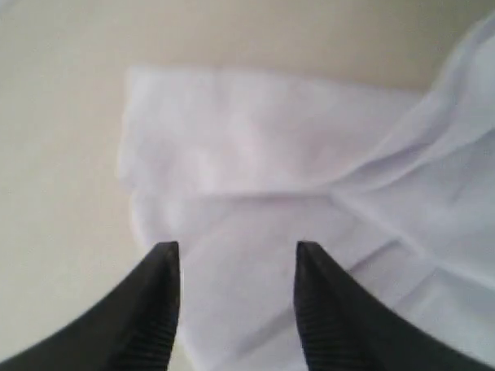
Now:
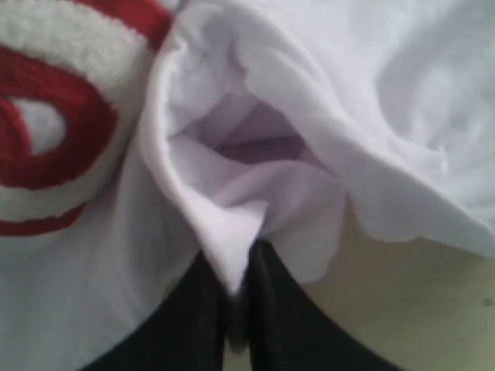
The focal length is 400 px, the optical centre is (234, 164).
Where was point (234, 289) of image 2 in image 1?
moved
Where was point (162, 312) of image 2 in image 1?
on the gripper
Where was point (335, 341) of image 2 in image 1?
on the gripper
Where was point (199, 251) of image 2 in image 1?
on the gripper
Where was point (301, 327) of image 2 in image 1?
on the gripper
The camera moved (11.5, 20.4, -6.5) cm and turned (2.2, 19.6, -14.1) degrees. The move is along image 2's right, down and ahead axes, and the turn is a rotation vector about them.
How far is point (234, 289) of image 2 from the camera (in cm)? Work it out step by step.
Match in image 1: it moved, so can't triangulate
Estimated depth: about 9.1 cm
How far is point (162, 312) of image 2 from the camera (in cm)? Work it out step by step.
Match in image 1: it moves with the camera, so can't triangulate
Estimated depth: about 7.9 cm
